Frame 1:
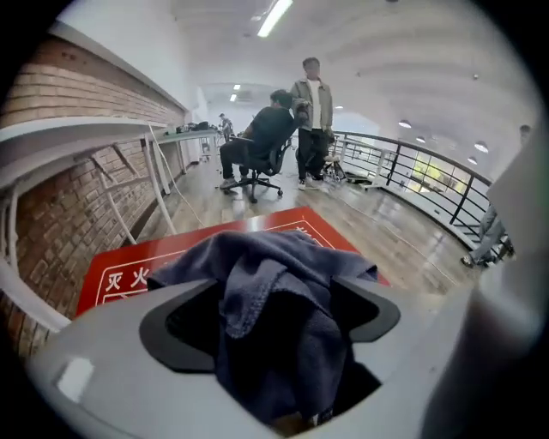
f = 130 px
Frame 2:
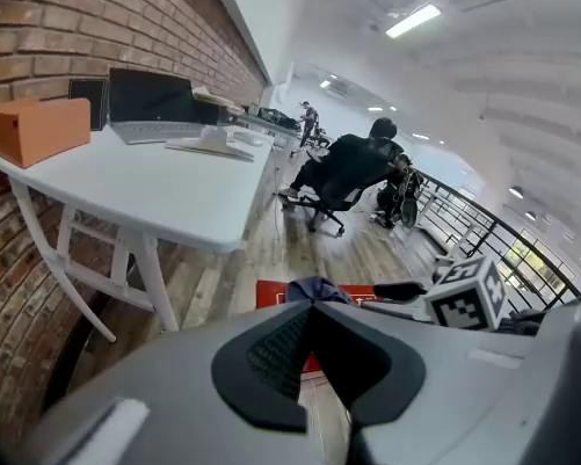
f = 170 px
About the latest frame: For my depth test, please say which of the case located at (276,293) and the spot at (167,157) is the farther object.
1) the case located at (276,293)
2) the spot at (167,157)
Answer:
1
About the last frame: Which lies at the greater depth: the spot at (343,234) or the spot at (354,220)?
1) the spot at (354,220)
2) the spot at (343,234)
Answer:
1
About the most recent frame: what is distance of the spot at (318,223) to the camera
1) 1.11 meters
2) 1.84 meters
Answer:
2
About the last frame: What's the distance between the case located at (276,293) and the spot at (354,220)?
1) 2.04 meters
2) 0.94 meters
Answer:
1
